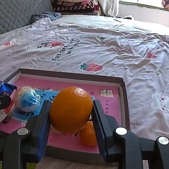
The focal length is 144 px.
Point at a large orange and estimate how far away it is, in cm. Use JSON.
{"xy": [71, 110], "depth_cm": 9.5}
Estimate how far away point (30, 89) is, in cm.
27.9
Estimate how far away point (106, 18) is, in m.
1.52
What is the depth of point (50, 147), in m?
0.18
